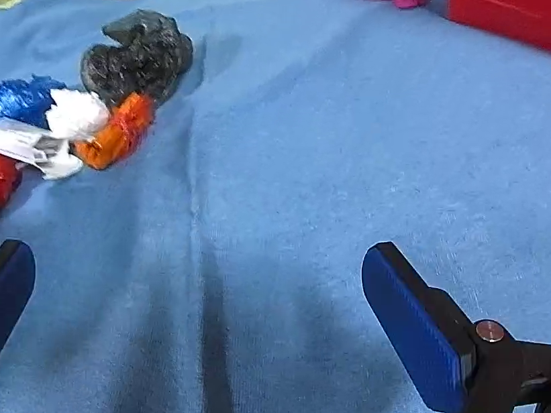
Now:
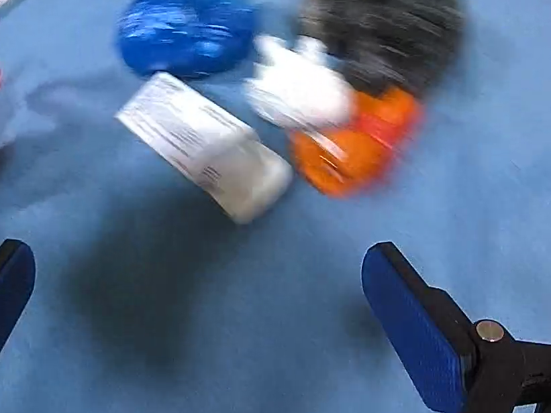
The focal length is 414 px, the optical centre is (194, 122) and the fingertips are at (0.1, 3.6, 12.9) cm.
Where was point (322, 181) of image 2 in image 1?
[91, 160]
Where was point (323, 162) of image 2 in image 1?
[91, 150]
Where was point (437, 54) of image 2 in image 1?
[167, 66]
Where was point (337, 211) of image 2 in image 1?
[106, 175]
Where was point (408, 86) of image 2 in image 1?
[147, 92]
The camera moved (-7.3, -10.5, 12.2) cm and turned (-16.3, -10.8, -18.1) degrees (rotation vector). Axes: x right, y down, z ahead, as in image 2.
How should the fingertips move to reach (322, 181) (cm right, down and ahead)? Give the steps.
In image 1: (91, 160)
Lens distortion: small
Corrected for the turn = (91, 160) rotated by (16.3, 10.8, 18.1) degrees = (181, 22)
Shift in y = 22 - 181 = -159 px
Pixels from centre = 22 - 122 = -100 px
Depth = (focal length × move down - pixels from centre × move ahead) / shift = (414 × (-10.5) - (-100) × 12.2) / (-159) = (-4347 - (-1220)) / (-159) = -3127 / (-159) = 19.7 cm
Right of the camera ≈ 6.4 cm
Down from the camera ≈ 2.9 cm
From the fingertips = (right, down, depth) - fingertips = (6.4, 2.9, 19.7) - (0.1, 3.6, 12.9) = (6.3, -0.7, 6.8) cm
Between the fingers? no
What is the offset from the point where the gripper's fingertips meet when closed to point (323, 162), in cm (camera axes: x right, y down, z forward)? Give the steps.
In image 1: (91, 150)
Lens distortion: small
Corrected for the turn = (91, 150) rotated by (16.3, 10.8, 18.1) degrees = (184, 12)
Shift in y = 12 - 162 = -150 px
Pixels from centre = 12 - 122 = -110 px
Depth = (focal length × move down - pixels from centre × move ahead) / shift = (414 × (-10.5) - (-110) × 12.2) / (-150) = (-4347 - (-1342)) / (-150) = -3005 / (-150) = 20.0 cm
Right of the camera ≈ 6.5 cm
Down from the camera ≈ 2.0 cm
From the fingertips = (right, down, depth) - fingertips = (6.5, 2.0, 20.0) - (0.1, 3.6, 12.9) = (6.4, -1.6, 7.1) cm
Between the fingers? no
